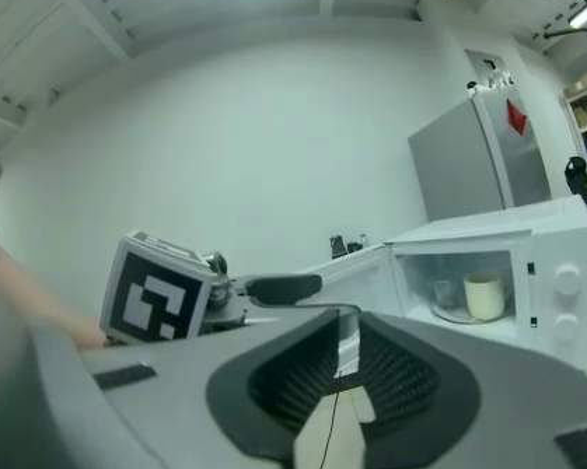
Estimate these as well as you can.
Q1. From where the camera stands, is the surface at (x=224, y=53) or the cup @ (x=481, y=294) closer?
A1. the cup @ (x=481, y=294)

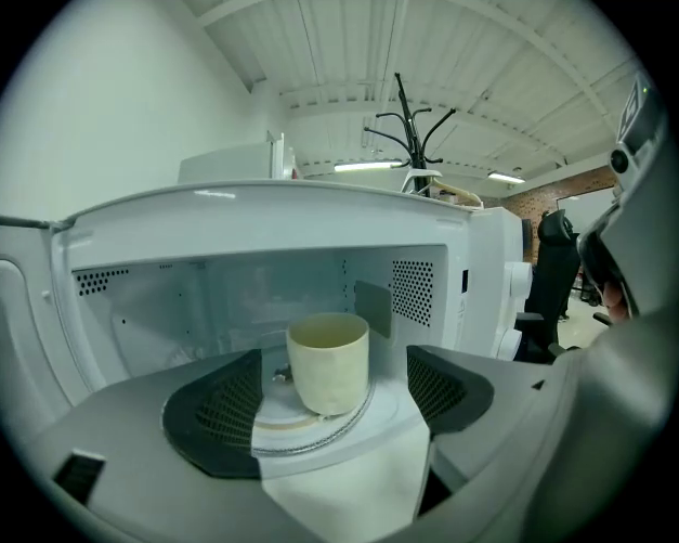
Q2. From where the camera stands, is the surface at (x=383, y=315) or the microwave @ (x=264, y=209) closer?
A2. the microwave @ (x=264, y=209)

